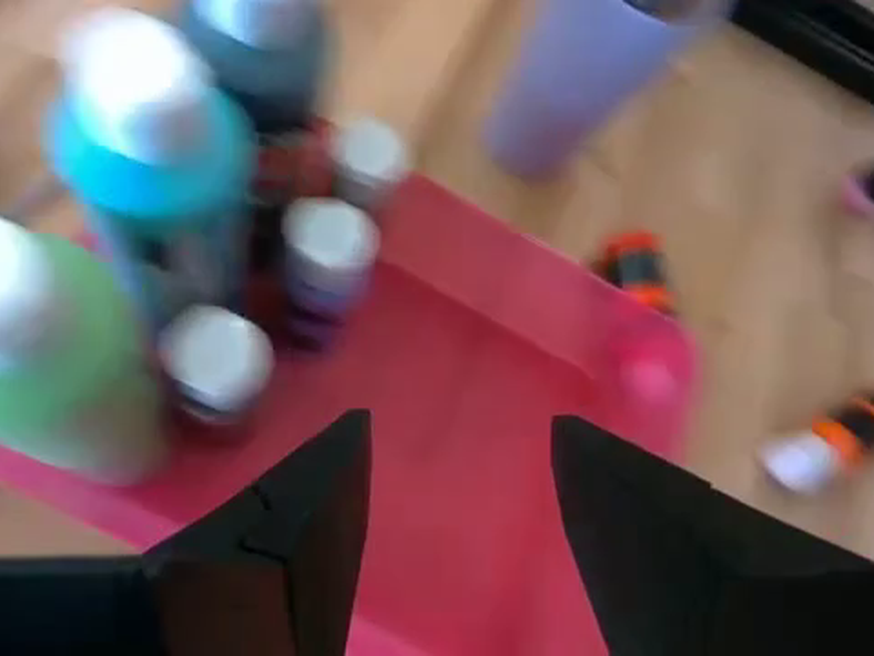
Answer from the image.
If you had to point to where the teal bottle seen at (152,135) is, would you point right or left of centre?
Left
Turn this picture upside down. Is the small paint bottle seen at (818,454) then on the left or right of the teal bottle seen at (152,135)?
Left
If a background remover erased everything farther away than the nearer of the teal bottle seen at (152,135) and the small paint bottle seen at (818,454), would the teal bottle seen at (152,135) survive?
Yes
